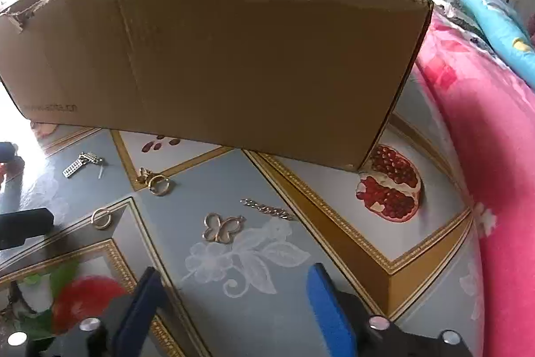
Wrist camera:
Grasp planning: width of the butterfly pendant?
0.018 m wide.
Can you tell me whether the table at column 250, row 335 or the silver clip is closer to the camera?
It looks like the table is nearer.
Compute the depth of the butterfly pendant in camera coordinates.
The depth is 0.140 m.
